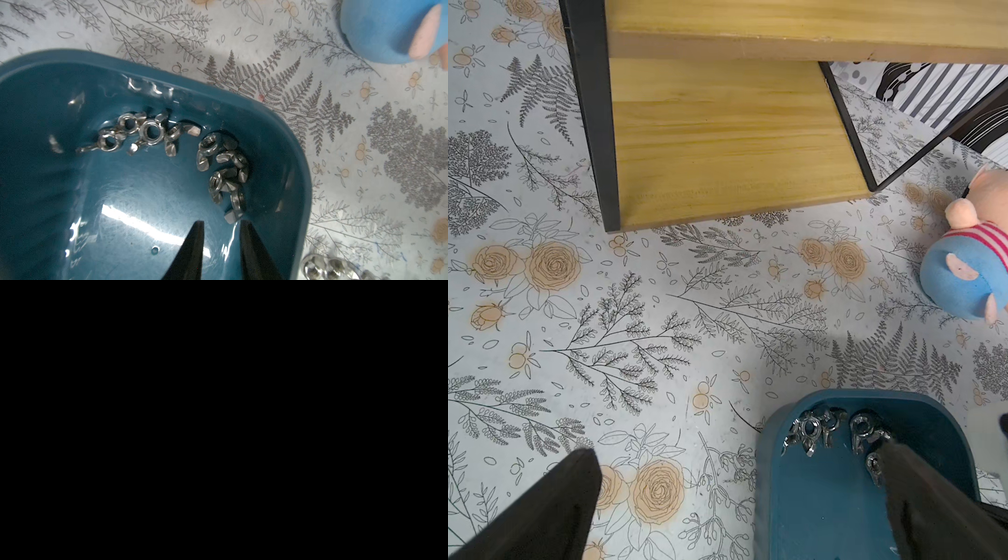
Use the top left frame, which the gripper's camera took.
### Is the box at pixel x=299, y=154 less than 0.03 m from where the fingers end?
nope

